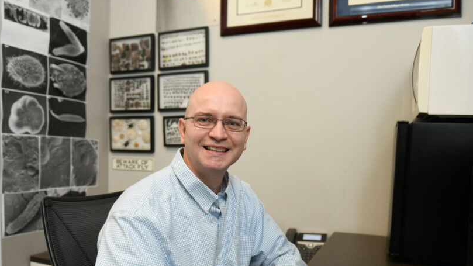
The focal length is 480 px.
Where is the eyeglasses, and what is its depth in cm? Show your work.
Location: (213, 121)
Edge pixels: (184, 118), (246, 125)
Span in pixels = √((246 − 184)² + (125 − 118)²) = 62 px
Real span ≈ 16.3 cm
Depth = focal length × real span / span in pixels = 480 × 16.3 / 62 = 126.2 cm
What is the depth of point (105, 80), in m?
2.45
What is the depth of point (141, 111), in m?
2.39
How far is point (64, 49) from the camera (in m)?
2.13
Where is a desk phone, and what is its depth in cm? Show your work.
Location: (306, 242)
Edge pixels: (286, 234), (319, 248)
Span in pixels = √((319 − 286)² + (248 − 234)²) = 36 px
Real span ≈ 14.8 cm
Depth = focal length × real span / span in pixels = 480 × 14.8 / 36 = 197.3 cm
